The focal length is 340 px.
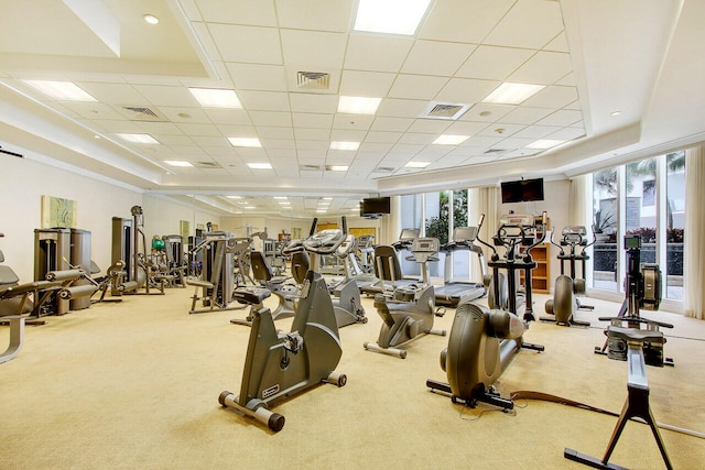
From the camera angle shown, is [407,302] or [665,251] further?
[665,251]

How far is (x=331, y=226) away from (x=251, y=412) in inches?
551

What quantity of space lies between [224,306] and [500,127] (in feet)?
17.8

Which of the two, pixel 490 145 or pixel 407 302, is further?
pixel 490 145

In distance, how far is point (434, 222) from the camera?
424 inches

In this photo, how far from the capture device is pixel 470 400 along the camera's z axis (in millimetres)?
2223

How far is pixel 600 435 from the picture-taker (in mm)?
1945

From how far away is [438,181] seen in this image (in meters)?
8.98

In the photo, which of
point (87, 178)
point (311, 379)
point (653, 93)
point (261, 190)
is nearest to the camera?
point (311, 379)

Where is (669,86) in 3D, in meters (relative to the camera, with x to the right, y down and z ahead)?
(3.35, -1.57, 3.59)

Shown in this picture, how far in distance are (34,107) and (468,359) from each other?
642cm

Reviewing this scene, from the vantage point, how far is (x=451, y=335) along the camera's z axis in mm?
2242

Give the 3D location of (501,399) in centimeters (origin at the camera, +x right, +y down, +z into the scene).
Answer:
(98, 108, 222)

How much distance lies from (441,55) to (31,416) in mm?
4345

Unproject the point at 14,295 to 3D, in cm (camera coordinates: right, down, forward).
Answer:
(-369, 66, 370)

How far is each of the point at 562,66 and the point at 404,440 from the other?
3879mm

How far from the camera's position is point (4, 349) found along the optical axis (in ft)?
11.6

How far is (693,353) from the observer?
11.2 feet

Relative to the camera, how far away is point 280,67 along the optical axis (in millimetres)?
3641

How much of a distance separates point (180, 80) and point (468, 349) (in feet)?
13.4

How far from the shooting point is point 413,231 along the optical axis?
23.3 feet

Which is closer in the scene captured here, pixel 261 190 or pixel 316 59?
pixel 316 59

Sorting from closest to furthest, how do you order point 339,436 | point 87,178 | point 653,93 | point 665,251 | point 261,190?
point 339,436 → point 653,93 → point 665,251 → point 87,178 → point 261,190
